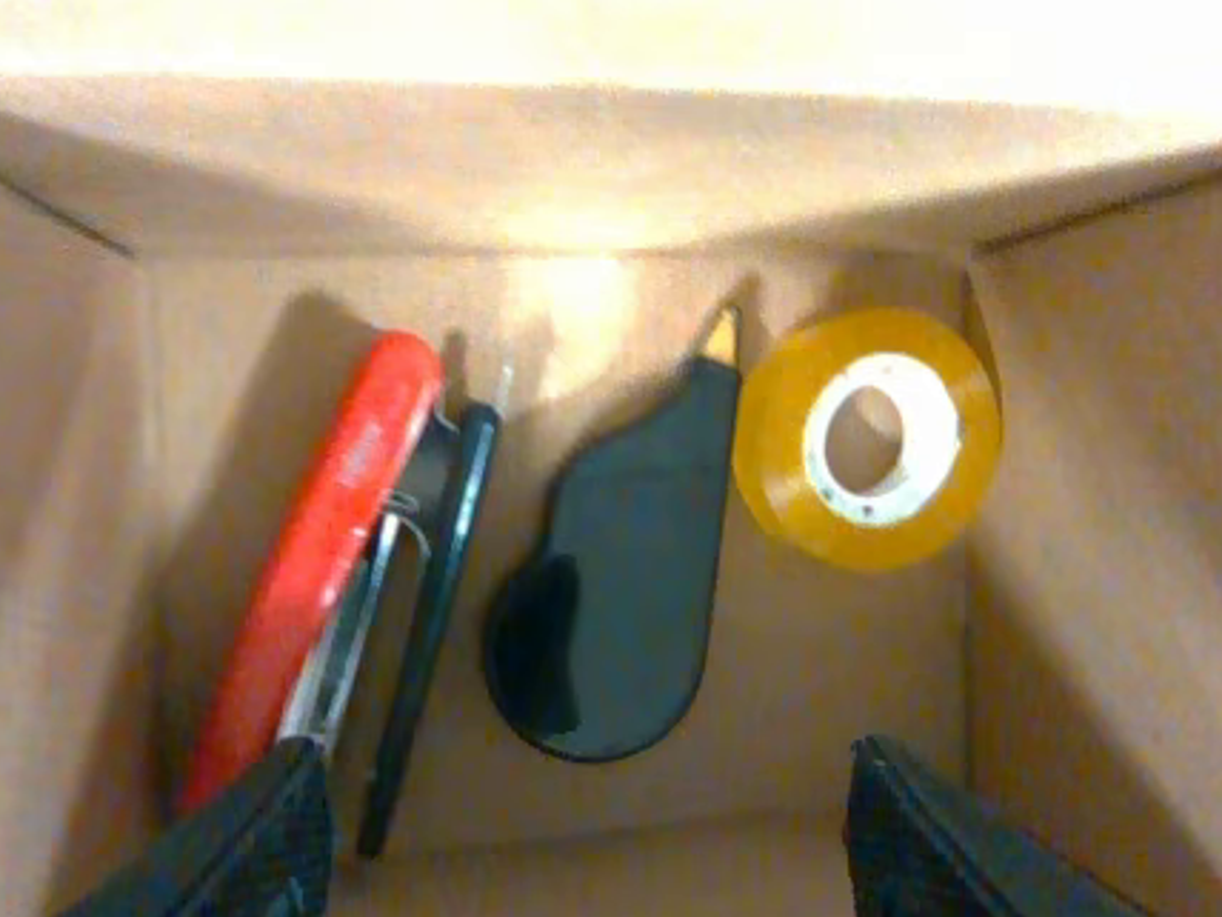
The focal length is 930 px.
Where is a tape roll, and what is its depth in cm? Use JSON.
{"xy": [889, 352], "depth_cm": 19.7}
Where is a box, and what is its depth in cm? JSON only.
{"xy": [152, 158], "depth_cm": 12.4}
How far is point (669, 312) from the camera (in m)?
0.21
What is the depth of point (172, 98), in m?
0.10
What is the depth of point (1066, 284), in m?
0.18
